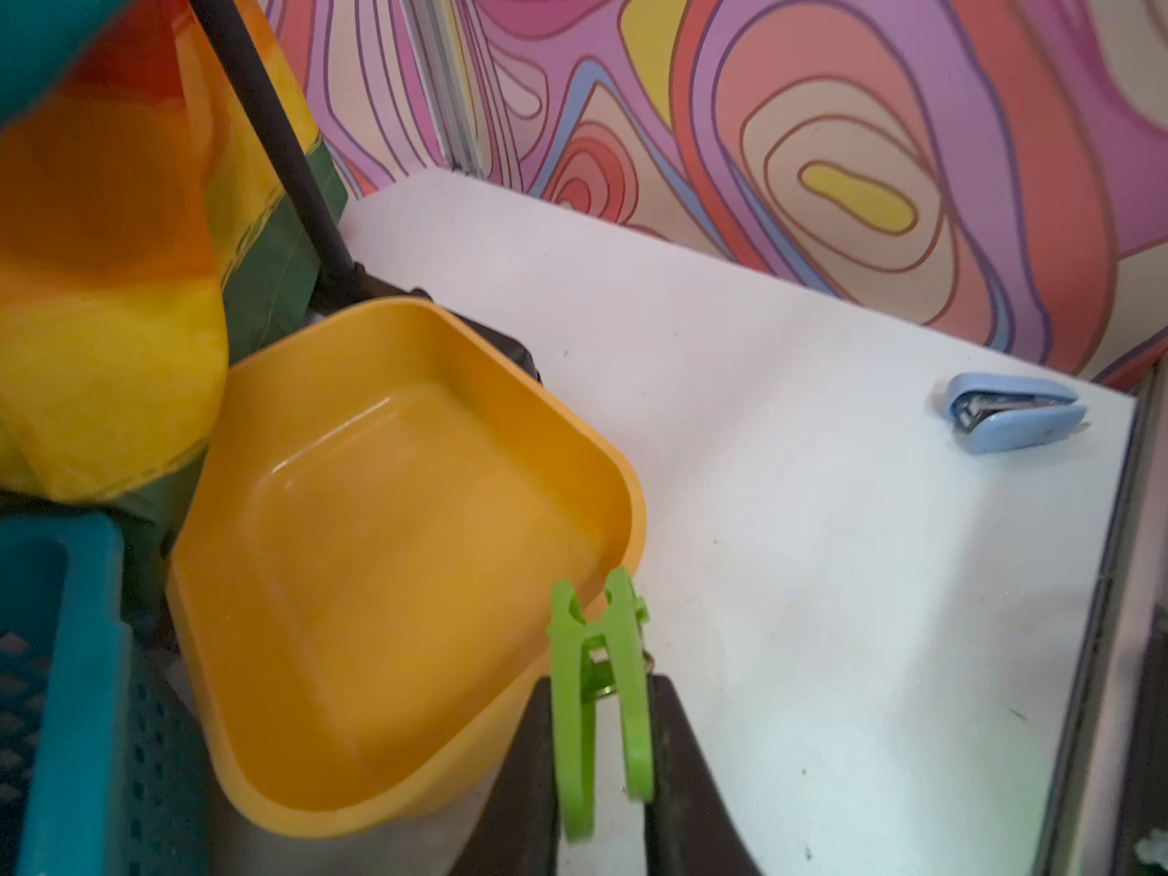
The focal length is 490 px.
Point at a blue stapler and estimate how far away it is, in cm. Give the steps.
Location: (1005, 412)
Endpoints: (1015, 377), (1015, 449)
Span in pixels = 449 - 377 = 72 px
True span: about 3.7 cm
Depth = focal length * true span / span in pixels = 490 * 3.7 / 72 = 25.2 cm
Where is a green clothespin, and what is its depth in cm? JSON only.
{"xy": [582, 679], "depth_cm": 7.6}
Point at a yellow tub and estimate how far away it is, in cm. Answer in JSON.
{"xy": [406, 494], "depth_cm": 28.3}
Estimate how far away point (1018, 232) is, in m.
0.322
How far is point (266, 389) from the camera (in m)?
0.275
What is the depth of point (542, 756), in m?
0.067
